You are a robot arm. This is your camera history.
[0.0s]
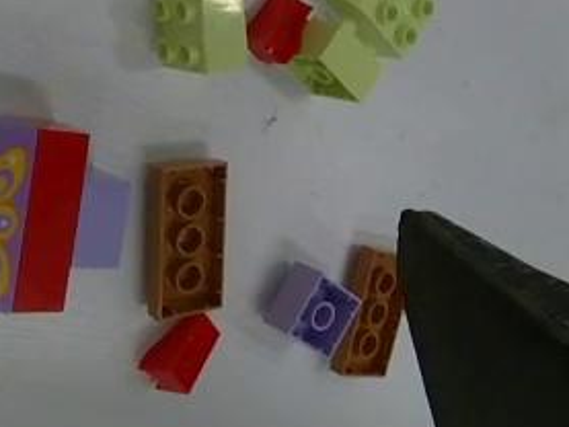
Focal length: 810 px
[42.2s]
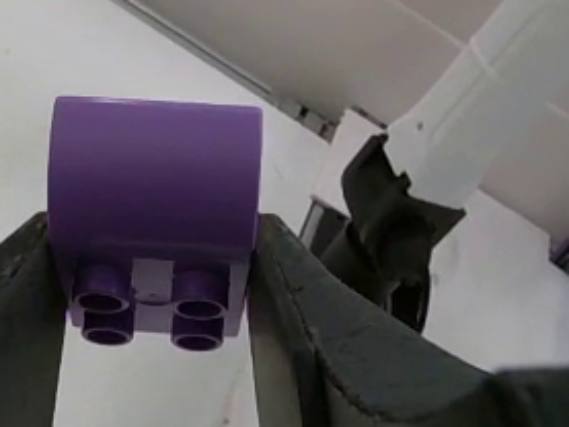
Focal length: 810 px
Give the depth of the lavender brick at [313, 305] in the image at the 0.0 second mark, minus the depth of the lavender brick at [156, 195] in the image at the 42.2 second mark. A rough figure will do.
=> 24 cm.
